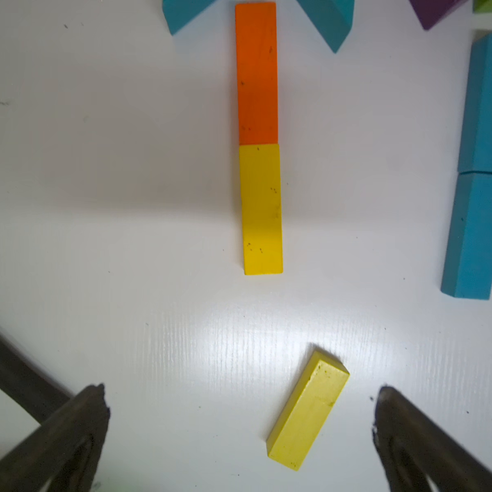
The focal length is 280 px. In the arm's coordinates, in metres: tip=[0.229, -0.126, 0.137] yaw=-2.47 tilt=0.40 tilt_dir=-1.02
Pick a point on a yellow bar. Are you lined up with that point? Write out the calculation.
Yellow bar: pixel (324, 376)
Going straight down, the gripper lands at: (233, 299)
Offset right in the image ~ 0.072 m
Offset up in the image ~ -0.056 m
Image right, in the arm's axes = (cos(yaw), sin(yaw)) = (cos(-2.47), sin(-2.47)) = (-0.783, -0.622)
Image up, in the arm's axes = (-sin(yaw), cos(yaw)) = (0.622, -0.783)
Move = offset right * image right + offset up * image up = 0.072 * (-0.783, -0.622) + (-0.056) * (0.622, -0.783) = (-0.091, -0.001) m
Target = tip + move = (0.229, -0.126) + (-0.091, -0.001) = (0.138, -0.127) m
Distance to move = sqrt((-0.091)**2 + (-0.001)**2) = 0.091 m
Lined up (within 0.02 m)? 0.091 >= 0.02, so no
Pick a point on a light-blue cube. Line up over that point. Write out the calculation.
Light-blue cube: pixel (480, 192)
Going straight down, the gripper lands at: (233, 299)
Offset right in the image ~ 0.186 m
Offset up in the image ~ 0.080 m
Image right, in the arm's axes = (cos(yaw), sin(yaw)) = (cos(-2.47), sin(-2.47)) = (-0.783, -0.622)
Image up, in the arm's axes = (-sin(yaw), cos(yaw)) = (0.622, -0.783)
Move = offset right * image right + offset up * image up = 0.186 * (-0.783, -0.622) + 0.080 * (0.622, -0.783) = (-0.096, -0.178) m
Target = tip + move = (0.229, -0.126) + (-0.096, -0.178) = (0.133, -0.304) m
Distance to move = sqrt((-0.096)**2 + (-0.178)**2) = 0.202 m
Already lined up (within 0.02 m)? 0.202 >= 0.02, so no
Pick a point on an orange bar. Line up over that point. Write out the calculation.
Orange bar: pixel (256, 23)
Going straight down, the gripper lands at: (233, 299)
Offset right in the image ~ 0.016 m
Offset up in the image ~ 0.188 m
Image right, in the arm's axes = (cos(yaw), sin(yaw)) = (cos(-2.47), sin(-2.47)) = (-0.783, -0.622)
Image up, in the arm's axes = (-sin(yaw), cos(yaw)) = (0.622, -0.783)
Move = offset right * image right + offset up * image up = 0.016 * (-0.783, -0.622) + 0.188 * (0.622, -0.783) = (0.104, -0.157) m
Target = tip + move = (0.229, -0.126) + (0.104, -0.157) = (0.333, -0.283) m
Distance to move = sqrt(0.104**2 + (-0.157)**2) = 0.188 m
Already lined up (within 0.02 m)? 0.188 >= 0.02, so no
